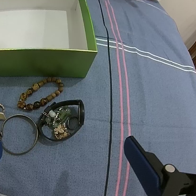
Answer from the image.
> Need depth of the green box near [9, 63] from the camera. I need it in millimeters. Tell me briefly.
Relative to the camera, the green box near [9, 63] sits at a depth of 178mm.
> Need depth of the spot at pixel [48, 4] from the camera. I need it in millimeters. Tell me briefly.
Relative to the camera, the spot at pixel [48, 4] sits at a depth of 284mm.
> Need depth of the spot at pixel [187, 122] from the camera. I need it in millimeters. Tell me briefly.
Relative to the camera, the spot at pixel [187, 122] sits at a depth of 307mm.
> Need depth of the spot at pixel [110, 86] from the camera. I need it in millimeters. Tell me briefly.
Relative to the camera, the spot at pixel [110, 86] sits at a depth of 268mm.
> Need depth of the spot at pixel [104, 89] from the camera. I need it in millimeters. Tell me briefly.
Relative to the camera, the spot at pixel [104, 89] sits at a depth of 261mm.
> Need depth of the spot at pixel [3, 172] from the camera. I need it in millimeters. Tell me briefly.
Relative to the camera, the spot at pixel [3, 172] sits at a depth of 158mm.
